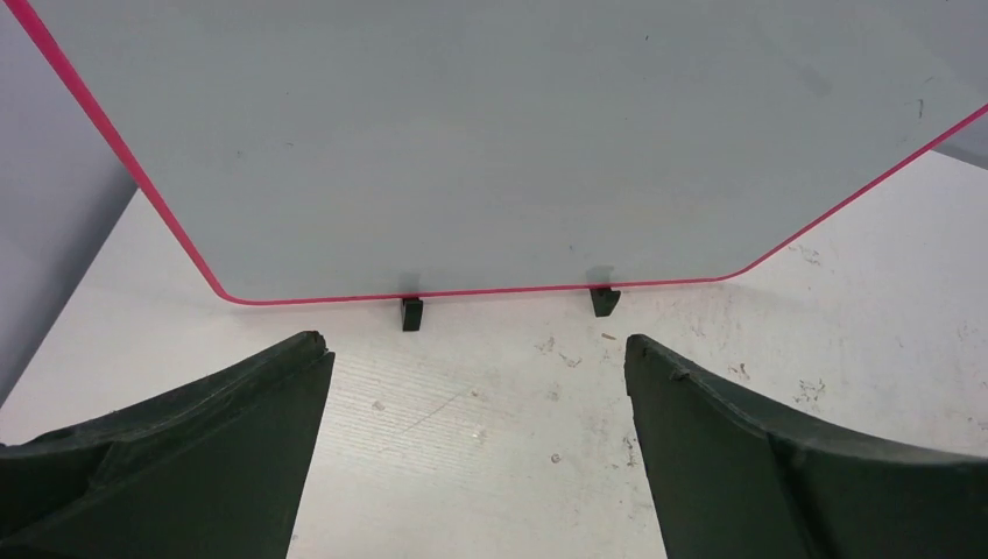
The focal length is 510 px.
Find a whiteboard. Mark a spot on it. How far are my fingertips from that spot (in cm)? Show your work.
Where the fingertips would meet: at (473, 343), depth ~ 14.9 cm
Whiteboard: at (382, 148), depth ~ 22.9 cm
Ahead = object depth - fingertip depth = 22.9 - 14.9 = 8.0 cm
Right of the fingertips ~ -4.4 cm
Down from the fingertips ~ -7.9 cm
Total distance = sqrt(ahead**2 + right**2 + down**2) = sqrt(8.0**2 + (-4.4)**2 + (-7.9)**2) = 12.1 cm
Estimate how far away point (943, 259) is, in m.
0.536
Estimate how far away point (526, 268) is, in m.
0.366
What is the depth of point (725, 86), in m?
0.219
